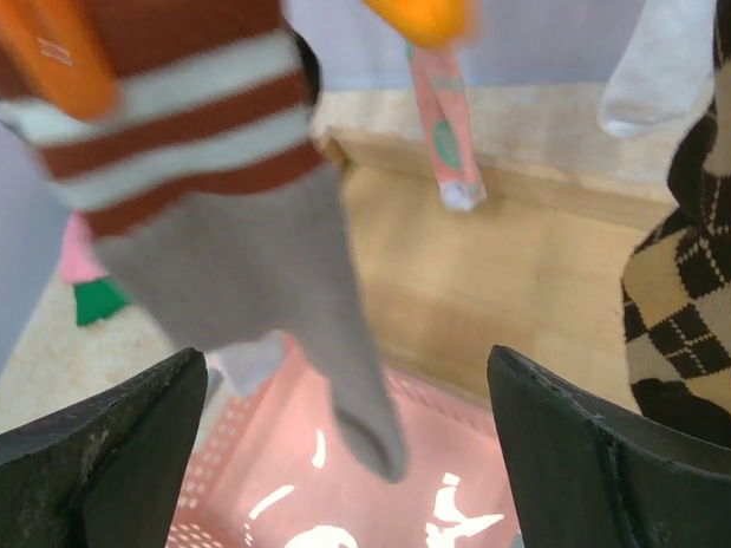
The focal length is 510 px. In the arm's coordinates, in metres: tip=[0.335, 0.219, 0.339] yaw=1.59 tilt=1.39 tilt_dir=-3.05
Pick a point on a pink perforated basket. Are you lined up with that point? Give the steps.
Pink perforated basket: at (285, 504)
Spot straight below the gripper: (487, 495)
Offset right in the picture ≈ -0.186 m
Offset up in the picture ≈ 0.000 m
Picture right, in the arm's axes = (cos(yaw), sin(yaw)) = (cos(1.59), sin(1.59)) = (-0.019, 1.000)
Picture up, in the arm's axes = (-sin(yaw), cos(yaw)) = (-1.000, -0.019)
Move = offset right * picture right + offset up * picture up = -0.186 * (-0.019, 1.000) + 0.000 * (-1.000, -0.019) = (0.004, -0.186) m
New position = tip + move = (0.335, 0.219) + (0.004, -0.186) = (0.339, 0.033) m
Distance to move = sqrt(0.004^2 + (-0.186)^2) = 0.186 m
Lined up (within 0.02 m)? 0.186 >= 0.02, so no
